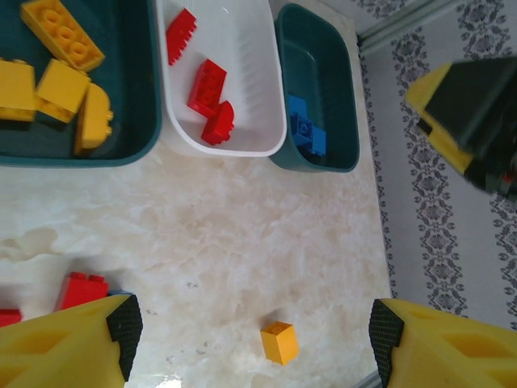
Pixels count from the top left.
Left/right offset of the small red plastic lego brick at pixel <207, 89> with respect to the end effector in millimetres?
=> Left by 59mm.
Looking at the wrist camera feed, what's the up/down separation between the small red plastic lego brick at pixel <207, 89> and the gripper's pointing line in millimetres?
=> Up by 20mm.
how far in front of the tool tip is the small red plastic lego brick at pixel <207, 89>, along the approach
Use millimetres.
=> 335mm.
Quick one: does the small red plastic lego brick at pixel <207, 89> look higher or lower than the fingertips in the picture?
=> Higher.
